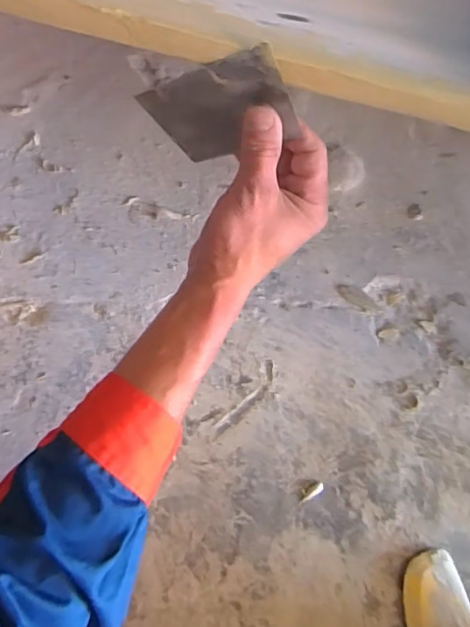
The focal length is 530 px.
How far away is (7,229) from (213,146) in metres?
0.320

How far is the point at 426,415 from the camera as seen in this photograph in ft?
1.908

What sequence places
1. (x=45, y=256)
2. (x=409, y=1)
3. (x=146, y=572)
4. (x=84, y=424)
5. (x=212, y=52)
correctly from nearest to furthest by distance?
(x=409, y=1)
(x=212, y=52)
(x=84, y=424)
(x=146, y=572)
(x=45, y=256)

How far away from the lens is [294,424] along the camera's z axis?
57.6cm

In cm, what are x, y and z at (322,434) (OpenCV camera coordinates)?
(8.8, 12.1, 57.5)

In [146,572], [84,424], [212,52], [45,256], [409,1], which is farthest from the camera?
[45,256]

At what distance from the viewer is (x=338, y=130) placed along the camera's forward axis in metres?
0.632

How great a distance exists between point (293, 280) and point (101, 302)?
216mm

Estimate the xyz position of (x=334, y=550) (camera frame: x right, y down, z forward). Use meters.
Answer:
(0.094, 0.225, 0.552)

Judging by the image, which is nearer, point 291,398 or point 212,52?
point 212,52

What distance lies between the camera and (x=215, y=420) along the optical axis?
569mm

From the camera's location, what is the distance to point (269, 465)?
56.5 cm

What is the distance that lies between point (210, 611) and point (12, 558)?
27.7 centimetres

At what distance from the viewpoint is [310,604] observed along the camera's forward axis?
0.541 metres

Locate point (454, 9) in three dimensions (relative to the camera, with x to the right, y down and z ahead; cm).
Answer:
(11.7, -16.3, 27.7)

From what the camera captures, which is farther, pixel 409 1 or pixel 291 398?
pixel 291 398

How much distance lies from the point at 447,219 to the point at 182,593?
1.587 ft

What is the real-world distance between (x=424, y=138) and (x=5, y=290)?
1.710 ft

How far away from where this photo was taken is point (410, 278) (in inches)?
24.03

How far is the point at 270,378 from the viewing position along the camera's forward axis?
0.582 metres

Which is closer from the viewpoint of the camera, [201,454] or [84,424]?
[84,424]

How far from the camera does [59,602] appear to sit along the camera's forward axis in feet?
1.023

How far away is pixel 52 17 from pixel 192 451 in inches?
16.43
